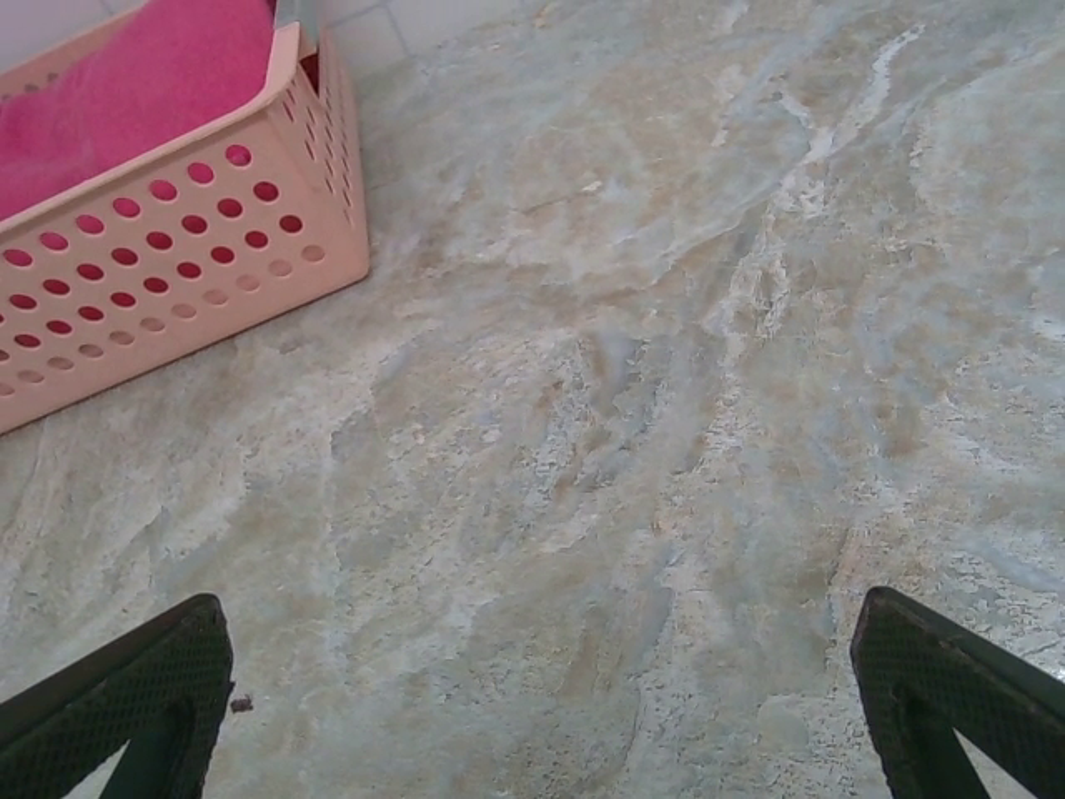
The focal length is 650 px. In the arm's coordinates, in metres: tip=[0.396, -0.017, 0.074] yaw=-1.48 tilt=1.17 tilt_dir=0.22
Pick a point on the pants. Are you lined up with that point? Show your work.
Pants: at (142, 85)
Spot straight below the gripper: (627, 731)
Offset right in the picture ≈ -0.173 m
Offset up in the picture ≈ 0.250 m
Picture right, in the arm's axes = (cos(yaw), sin(yaw)) = (cos(-1.48), sin(-1.48)) = (0.091, -0.996)
Picture up, in the arm's axes = (-sin(yaw), cos(yaw)) = (0.996, 0.091)
Move = offset right × picture right + offset up × picture up = -0.173 × (0.091, -0.996) + 0.250 × (0.996, 0.091) = (0.233, 0.195) m
New position = tip + move = (0.396, -0.017) + (0.233, 0.195) = (0.629, 0.178) m
Length of the move = √(0.233² + 0.195²) = 0.304 m
Lined up (within 0.02 m)? 0.304 ≥ 0.02, so no
